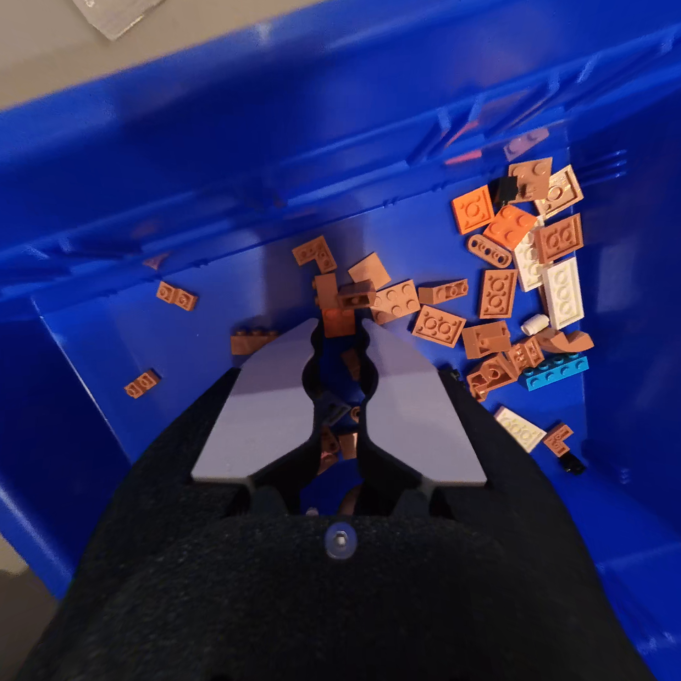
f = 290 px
[request] The spot at pixel (508, 403) — depth (inches)? Answer in a sentence.
[reply] The depth at the spot at pixel (508, 403) is 6.5 inches.
[request] The spot at pixel (105, 453) — depth (inches)? Answer in a sentence.
[reply] The depth at the spot at pixel (105, 453) is 6.0 inches.
[request] The spot at pixel (334, 455) — depth (inches)? Answer in a sentence.
[reply] The depth at the spot at pixel (334, 455) is 6.6 inches.
[request] The spot at pixel (545, 210) — depth (inches)? Answer in a sentence.
[reply] The depth at the spot at pixel (545, 210) is 5.3 inches.
[request] The spot at pixel (530, 476) — depth (inches)? Answer in a sentence.
[reply] The depth at the spot at pixel (530, 476) is 2.6 inches.
[request] The spot at pixel (341, 105) — depth (inches)? Answer in a sentence.
[reply] The depth at the spot at pixel (341, 105) is 1.9 inches.
[request] Need depth of the spot at pixel (448, 522) from the camera. Report lengths in inches. Answer in a sentence.
[reply] Measured from the camera, the spot at pixel (448, 522) is 2.1 inches away.
[request] Any idea how far the spot at pixel (448, 522) is from the spot at pixel (545, 210) (inches)? Answer in a sentence.
[reply] The spot at pixel (448, 522) and the spot at pixel (545, 210) are 5.7 inches apart.
